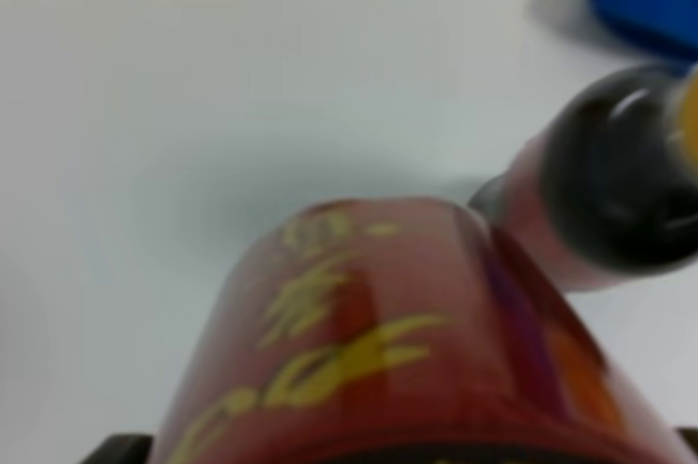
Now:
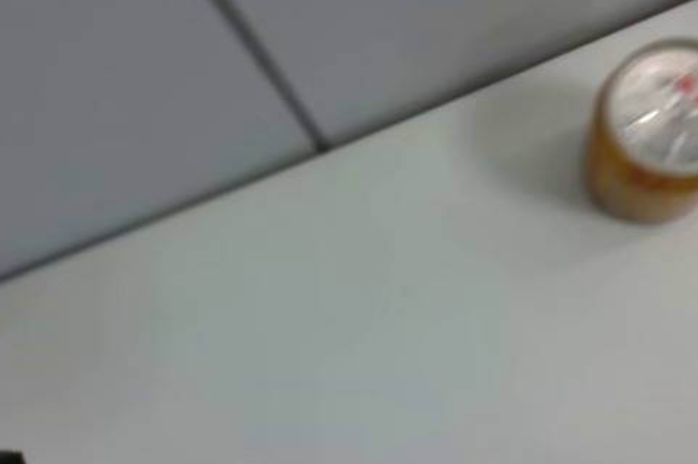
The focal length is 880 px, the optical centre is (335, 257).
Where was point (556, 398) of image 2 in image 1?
[176, 10]
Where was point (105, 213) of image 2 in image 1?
out of view
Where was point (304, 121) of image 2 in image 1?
out of view
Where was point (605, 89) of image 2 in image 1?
out of view
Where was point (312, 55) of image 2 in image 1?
out of view
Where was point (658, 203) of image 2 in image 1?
out of view
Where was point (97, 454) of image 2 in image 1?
out of view
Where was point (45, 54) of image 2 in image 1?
out of view
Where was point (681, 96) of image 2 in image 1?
out of view
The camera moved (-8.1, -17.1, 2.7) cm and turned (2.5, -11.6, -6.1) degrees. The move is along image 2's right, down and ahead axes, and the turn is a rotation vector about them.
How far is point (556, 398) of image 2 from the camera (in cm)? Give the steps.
Match in image 1: (176, 10)
Lens distortion: small
Corrected for the turn = (176, 10) rotated by (-2.5, 11.6, 6.1) degrees = (381, 48)
Parallax in y = 48 - 398 = -350 px
Pixels from centre = 48 - 257 = -209 px
Depth = (focal length * move down - pixels from centre * move ahead) / parallax = (880 * (-17.1) - (-209) * 2.7) / (-350) = (-15048 - (-564.3)) / (-350) = -14483.7 / (-350) = 41.4 cm
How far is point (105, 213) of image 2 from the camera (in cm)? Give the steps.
Match in image 1: out of view, so can't triangulate
Depth ≈ 45.2 cm
